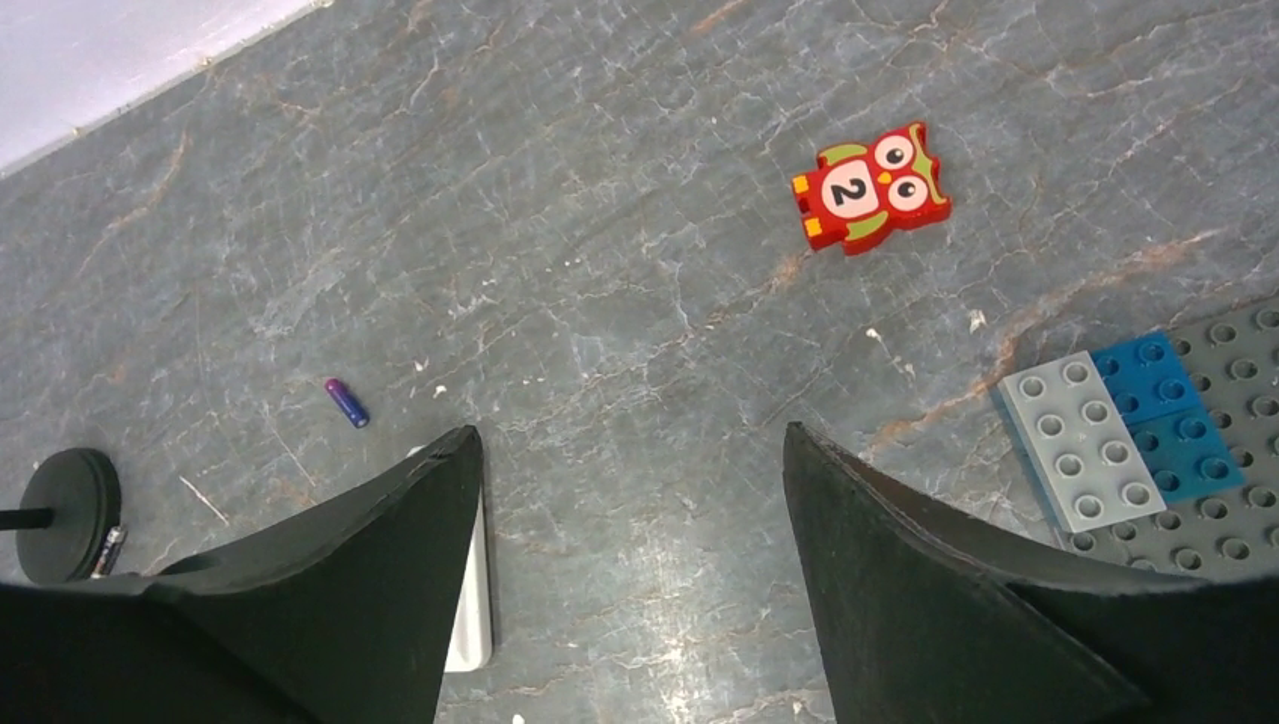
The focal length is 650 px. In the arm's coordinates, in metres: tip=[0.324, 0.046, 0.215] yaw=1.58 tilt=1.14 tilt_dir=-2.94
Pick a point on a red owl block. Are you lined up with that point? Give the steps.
Red owl block: at (868, 195)
Going straight down, the gripper lands at: (788, 476)
Error right in the image ≈ 0.051 m
Error up in the image ≈ 0.136 m
Image right, in the arm's axes = (cos(yaw), sin(yaw)) = (cos(1.58), sin(1.58)) = (-0.009, 1.000)
Image up, in the arm's axes = (-sin(yaw), cos(yaw)) = (-1.000, -0.009)
Move = error right × image right + error up × image up = 0.051 × (-0.009, 1.000) + 0.136 × (-1.000, -0.009) = (-0.136, 0.050) m
Goal = tip + move = (0.324, 0.046) + (-0.136, 0.050) = (0.188, 0.096) m
Length of the move = √((-0.136)² + 0.050²) = 0.145 m
Lined up (within 0.02 m)? 0.145 ≥ 0.02, so no
